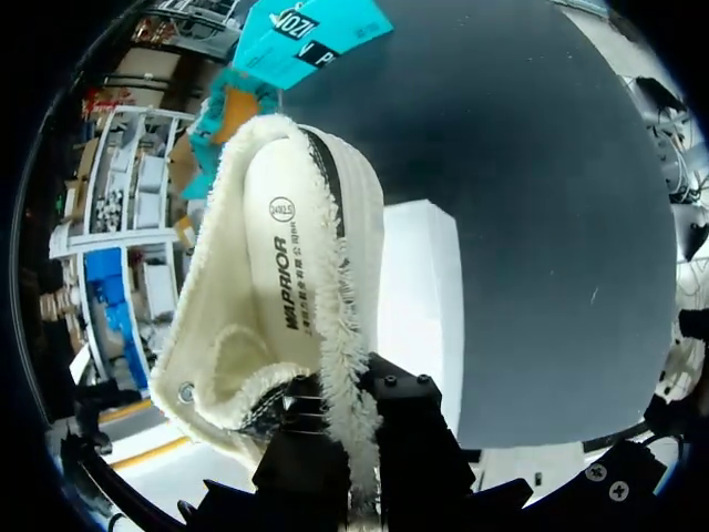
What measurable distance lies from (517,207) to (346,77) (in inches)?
14.68

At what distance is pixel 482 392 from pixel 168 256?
79.82 inches

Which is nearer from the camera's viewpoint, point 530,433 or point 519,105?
point 519,105

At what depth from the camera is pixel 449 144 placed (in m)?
0.27

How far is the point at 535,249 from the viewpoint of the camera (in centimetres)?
22.8

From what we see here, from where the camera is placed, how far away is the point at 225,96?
1002 millimetres

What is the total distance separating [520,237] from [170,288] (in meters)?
2.00

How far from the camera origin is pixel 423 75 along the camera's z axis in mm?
260

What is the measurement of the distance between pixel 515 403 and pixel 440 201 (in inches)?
12.32

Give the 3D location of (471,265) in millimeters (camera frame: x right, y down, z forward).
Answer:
(139, -9, 273)

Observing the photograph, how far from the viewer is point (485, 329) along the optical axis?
27.0 centimetres

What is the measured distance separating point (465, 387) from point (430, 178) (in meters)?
0.30

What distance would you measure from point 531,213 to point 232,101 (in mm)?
1696

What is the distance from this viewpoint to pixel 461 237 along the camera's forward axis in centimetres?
27.6

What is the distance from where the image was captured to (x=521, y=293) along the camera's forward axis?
0.796 ft

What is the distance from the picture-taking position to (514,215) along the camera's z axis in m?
0.24

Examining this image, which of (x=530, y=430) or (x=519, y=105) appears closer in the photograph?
(x=519, y=105)

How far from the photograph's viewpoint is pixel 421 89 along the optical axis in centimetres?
26.7

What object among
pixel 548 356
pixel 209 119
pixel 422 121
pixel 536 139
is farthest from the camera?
pixel 209 119

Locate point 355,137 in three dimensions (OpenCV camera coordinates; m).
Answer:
(-0.010, -0.218, 0.335)

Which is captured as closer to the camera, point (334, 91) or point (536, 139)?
point (536, 139)

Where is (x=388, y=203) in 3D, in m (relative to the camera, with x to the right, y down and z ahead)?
(0.038, -0.098, 0.322)

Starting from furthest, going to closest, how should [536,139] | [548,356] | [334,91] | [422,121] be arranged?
1. [334,91]
2. [422,121]
3. [548,356]
4. [536,139]
